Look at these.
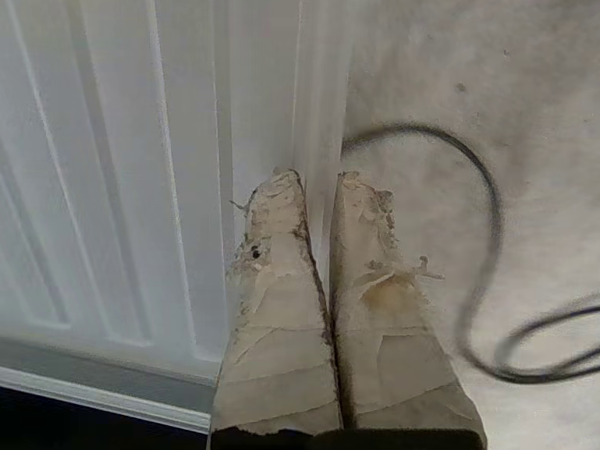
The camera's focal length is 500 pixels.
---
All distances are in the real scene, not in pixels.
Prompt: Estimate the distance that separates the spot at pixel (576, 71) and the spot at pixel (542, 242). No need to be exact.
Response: about 162 millimetres

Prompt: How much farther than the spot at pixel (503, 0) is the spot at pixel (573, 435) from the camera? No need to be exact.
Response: about 287 millimetres

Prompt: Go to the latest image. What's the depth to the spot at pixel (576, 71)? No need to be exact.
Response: about 408 millimetres

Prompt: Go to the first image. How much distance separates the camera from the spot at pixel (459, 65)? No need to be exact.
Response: about 395 millimetres

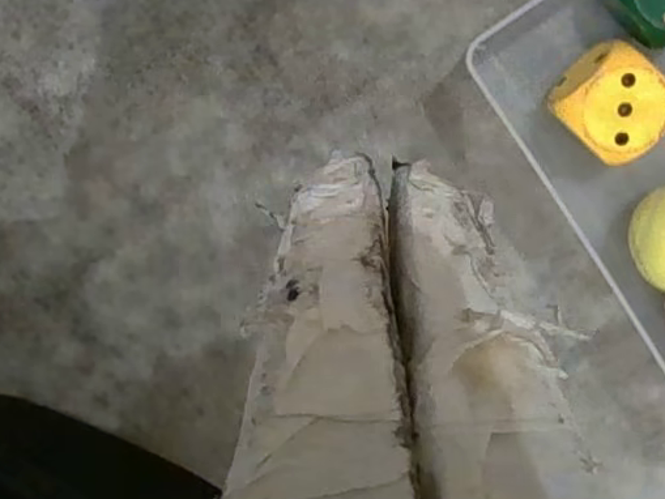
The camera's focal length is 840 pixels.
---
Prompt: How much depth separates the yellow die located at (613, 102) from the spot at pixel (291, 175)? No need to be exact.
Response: about 69 millimetres

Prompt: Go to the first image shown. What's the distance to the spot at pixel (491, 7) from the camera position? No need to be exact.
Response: about 376 millimetres

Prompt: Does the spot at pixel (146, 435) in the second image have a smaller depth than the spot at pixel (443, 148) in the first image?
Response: no

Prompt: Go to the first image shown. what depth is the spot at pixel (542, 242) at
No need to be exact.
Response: about 490 millimetres

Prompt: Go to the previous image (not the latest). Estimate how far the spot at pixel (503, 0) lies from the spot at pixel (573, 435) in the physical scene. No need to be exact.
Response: about 561 millimetres

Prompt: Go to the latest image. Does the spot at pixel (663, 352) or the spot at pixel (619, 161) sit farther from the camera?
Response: the spot at pixel (663, 352)

